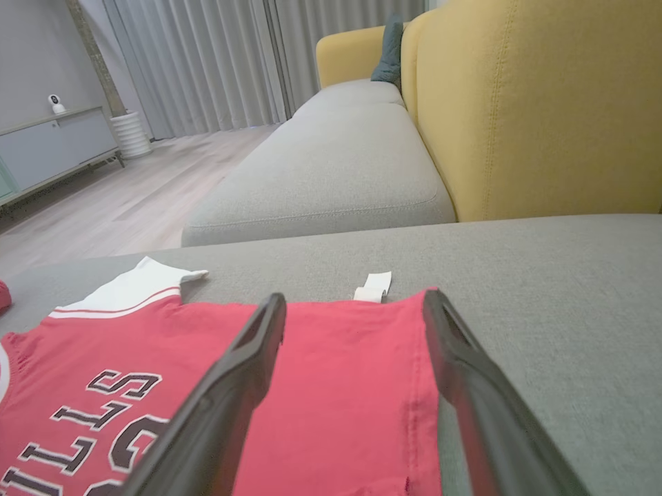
- Please report the distance between the lens and the garment at <335, 386>. Tell me briefly.
- 237 millimetres.
- Does the surface at <558, 34> fall at a range of less than 600 millimetres from the camera? (yes/no)
- Yes.
- Where along the depth axis is the surface at <136, 266>, counting from the camera? Tell me briefly.
- The depth is 511 millimetres.
